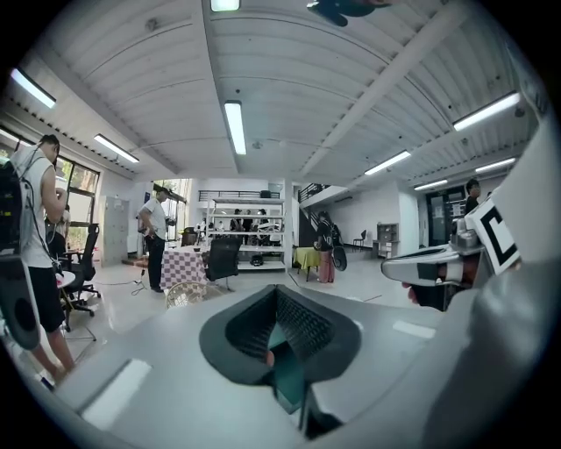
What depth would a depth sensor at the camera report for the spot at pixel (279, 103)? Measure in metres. 1.59 meters
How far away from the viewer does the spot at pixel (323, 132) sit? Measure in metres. 2.20 meters
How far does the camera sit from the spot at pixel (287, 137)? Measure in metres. 2.40 meters
